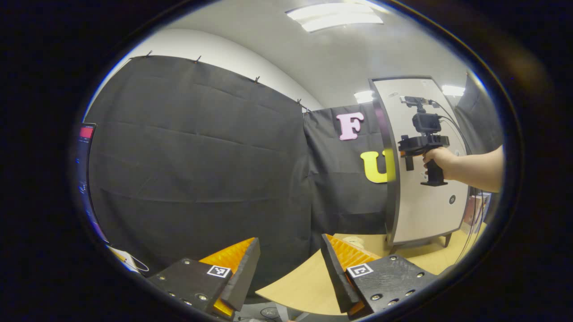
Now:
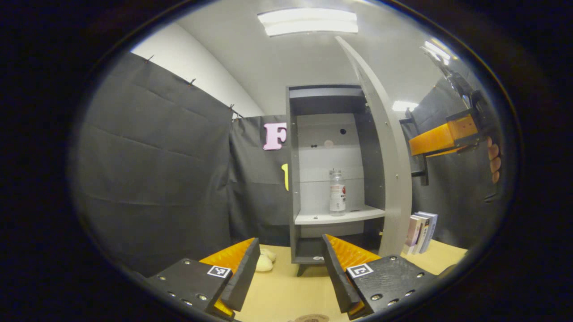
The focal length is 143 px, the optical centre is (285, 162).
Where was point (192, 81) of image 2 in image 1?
[257, 79]
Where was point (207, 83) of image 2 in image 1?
[268, 81]
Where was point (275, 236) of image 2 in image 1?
[356, 225]
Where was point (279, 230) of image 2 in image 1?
[360, 219]
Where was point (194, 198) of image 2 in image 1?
[279, 191]
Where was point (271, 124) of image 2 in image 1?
[343, 115]
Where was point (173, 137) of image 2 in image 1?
[253, 133]
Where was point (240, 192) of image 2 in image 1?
[321, 183]
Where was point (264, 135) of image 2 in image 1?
[339, 126]
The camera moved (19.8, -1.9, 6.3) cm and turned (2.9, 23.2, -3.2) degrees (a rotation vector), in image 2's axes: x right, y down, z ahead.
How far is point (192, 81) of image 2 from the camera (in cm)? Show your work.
Same point in image 1: (257, 79)
Lens distortion: too large to triangulate
Depth by eye ≈ 87.1 cm
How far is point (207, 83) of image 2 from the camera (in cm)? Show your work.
Same point in image 1: (268, 81)
Lens distortion: too large to triangulate
Depth by eye ≈ 143.9 cm
